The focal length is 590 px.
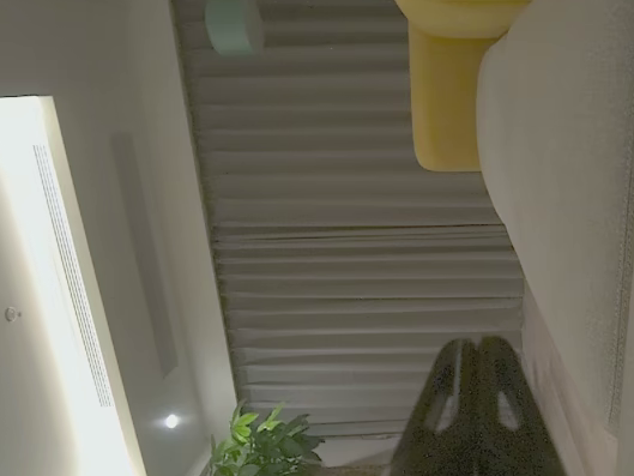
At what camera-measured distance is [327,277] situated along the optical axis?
405.9 cm

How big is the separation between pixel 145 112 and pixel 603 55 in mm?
3592

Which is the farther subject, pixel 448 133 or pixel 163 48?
pixel 163 48

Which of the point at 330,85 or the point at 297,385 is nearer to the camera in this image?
the point at 330,85

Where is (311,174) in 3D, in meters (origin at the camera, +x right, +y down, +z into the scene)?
(-0.023, -0.393, 3.906)

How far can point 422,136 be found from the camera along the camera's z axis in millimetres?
2842

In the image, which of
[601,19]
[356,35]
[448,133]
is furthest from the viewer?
[356,35]

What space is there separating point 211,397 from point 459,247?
6.787ft

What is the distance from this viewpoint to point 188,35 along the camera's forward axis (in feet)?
12.701

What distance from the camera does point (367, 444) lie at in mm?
4167

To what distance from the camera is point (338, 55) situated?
12.131ft

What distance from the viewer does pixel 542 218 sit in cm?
76.4

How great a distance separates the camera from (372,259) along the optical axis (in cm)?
395.5

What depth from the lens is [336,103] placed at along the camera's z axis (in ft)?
12.366

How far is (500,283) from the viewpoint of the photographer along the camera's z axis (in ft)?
12.398

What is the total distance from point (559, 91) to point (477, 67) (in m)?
2.118

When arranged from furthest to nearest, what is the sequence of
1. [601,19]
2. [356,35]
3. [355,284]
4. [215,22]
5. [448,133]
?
[355,284]
[356,35]
[215,22]
[448,133]
[601,19]

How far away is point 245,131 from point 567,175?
3431 millimetres

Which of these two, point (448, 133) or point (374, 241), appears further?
point (374, 241)

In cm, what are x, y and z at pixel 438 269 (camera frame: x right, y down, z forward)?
(78.6, 19.7, 386.6)

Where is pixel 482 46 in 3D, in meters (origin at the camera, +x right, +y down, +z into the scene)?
(0.722, -0.851, 2.617)

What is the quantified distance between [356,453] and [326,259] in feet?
4.442

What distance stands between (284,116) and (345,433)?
7.378 ft
